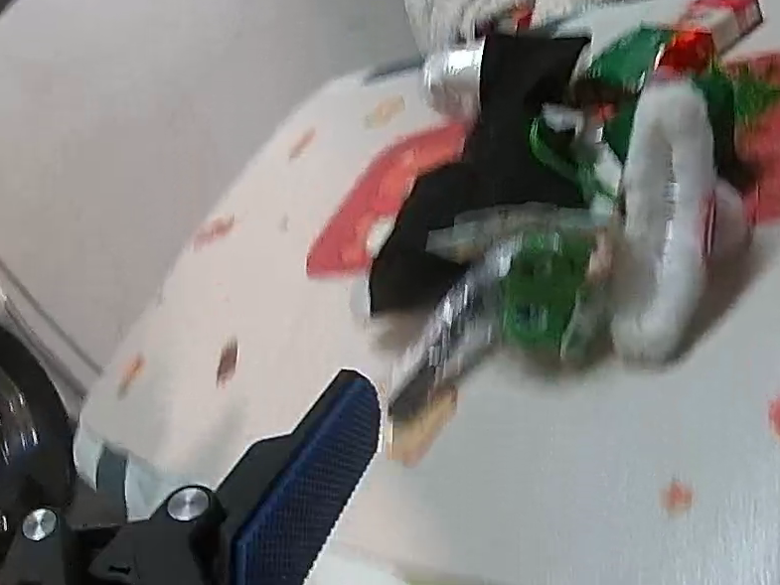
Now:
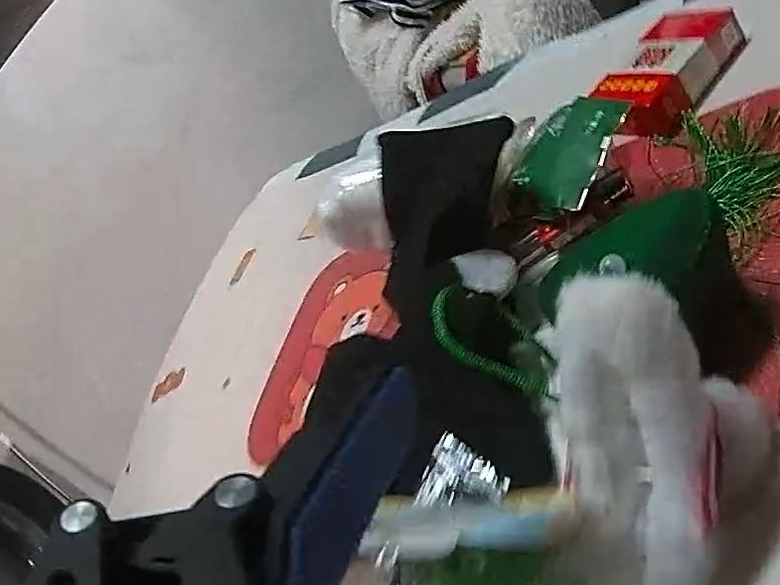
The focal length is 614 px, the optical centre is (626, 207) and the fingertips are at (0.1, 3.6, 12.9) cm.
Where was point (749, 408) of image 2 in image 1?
[737, 207]
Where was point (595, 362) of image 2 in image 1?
[655, 128]
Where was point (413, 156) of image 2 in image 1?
[514, 46]
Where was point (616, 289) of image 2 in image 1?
[676, 90]
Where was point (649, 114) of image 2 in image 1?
[685, 54]
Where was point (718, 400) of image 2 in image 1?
[719, 195]
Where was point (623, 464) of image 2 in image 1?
[658, 205]
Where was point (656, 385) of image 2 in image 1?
[691, 143]
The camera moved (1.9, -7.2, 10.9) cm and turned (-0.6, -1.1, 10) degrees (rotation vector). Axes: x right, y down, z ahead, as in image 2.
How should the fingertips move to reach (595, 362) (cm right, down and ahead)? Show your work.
Same point in image 1: (655, 128)
Lens distortion: small
Without the rotation = (655, 128) rotated by (0.6, 1.1, -10) degrees = (652, 117)
Disparity in y = 117 − 362 = -245 px
Pixels from centre = 117 − 207 = -90 px
Depth = (focal length × move down − pixels from centre × move ahead) ÷ disparity = (614 × (-7.2) − (-90) × 10.9) ÷ (-245) = (-4420.8 − (-981)) ÷ (-245) = -3439.8 ÷ (-245) = 14.0 cm
Right of the camera = (x − centre x) × depth ÷ focal length = (595 − 626) × 14.0 ÷ 614 = -0.7 cm
Down from the camera = (y − centre y) × depth ÷ focal length = (362 − 207) × 14.0 ÷ 614 = 3.5 cm
From the fingertips = (right, down, depth) − fingertips = (-0.7, 3.5, 14.0) − (0.1, 3.6, 12.9) = (-0.8, -0.1, 1.1) cm
Between the fingers? maybe
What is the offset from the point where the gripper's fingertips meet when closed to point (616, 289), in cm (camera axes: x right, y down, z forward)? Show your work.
Same point in image 1: (676, 90)
Lens distortion: small
Without the rotation = (676, 90) rotated by (0.6, 1.1, -10) degrees = (666, 75)
Disparity in y = 75 − 289 = -214 px
Pixels from centre = 75 − 207 = -132 px
Depth = (focal length × move down − pixels from centre × move ahead) ÷ disparity = (614 × (-7.2) − (-132) × 10.9) ÷ (-214) = (-4420.8 − (-1438.8)) ÷ (-214) = -2982 ÷ (-214) = 13.9 cm
Right of the camera = (x − centre x) × depth ÷ focal length = (616 − 626) × 13.9 ÷ 614 = -0.2 cm
Down from the camera = (y − centre y) × depth ÷ focal length = (289 − 207) × 13.9 ÷ 614 = 1.9 cm
From the fingertips = (right, down, depth) − fingertips = (-0.2, 1.9, 13.9) − (0.1, 3.6, 12.9) = (-0.3, -1.7, 1.0) cm
Between the fingers? maybe
